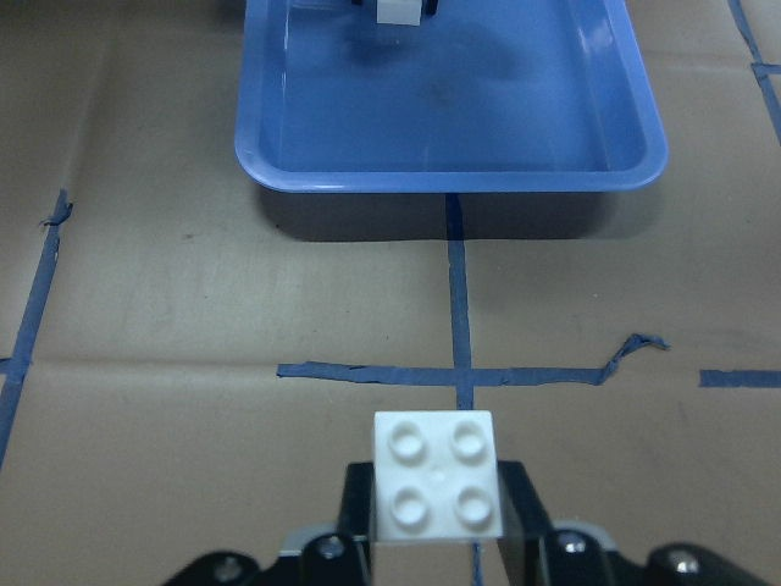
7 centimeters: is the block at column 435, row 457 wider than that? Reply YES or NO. NO
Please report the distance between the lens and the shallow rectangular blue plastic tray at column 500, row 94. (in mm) The camera is 401 millimeters from the shallow rectangular blue plastic tray at column 500, row 94.
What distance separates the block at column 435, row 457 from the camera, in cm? Depth: 14.8 centimeters.
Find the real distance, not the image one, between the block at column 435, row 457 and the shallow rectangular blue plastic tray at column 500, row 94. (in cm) Best guess: 31.9 centimeters.
